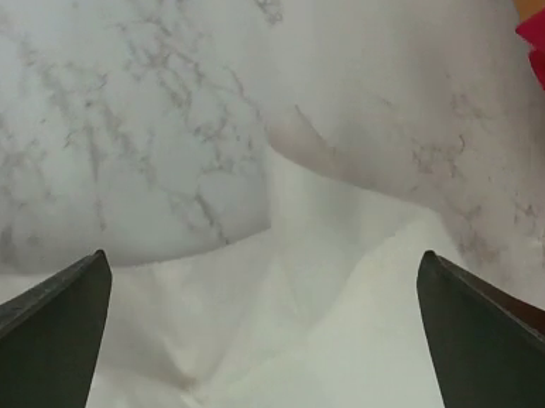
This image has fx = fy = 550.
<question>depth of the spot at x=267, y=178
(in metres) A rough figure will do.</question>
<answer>0.40 metres</answer>
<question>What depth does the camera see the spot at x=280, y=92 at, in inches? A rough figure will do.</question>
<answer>16 inches</answer>
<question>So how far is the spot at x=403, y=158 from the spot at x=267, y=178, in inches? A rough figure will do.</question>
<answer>4 inches</answer>
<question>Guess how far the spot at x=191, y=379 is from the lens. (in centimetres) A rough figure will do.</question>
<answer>38 centimetres</answer>
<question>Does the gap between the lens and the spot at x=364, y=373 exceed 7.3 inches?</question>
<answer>yes</answer>
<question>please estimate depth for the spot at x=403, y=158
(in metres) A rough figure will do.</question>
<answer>0.40 metres</answer>
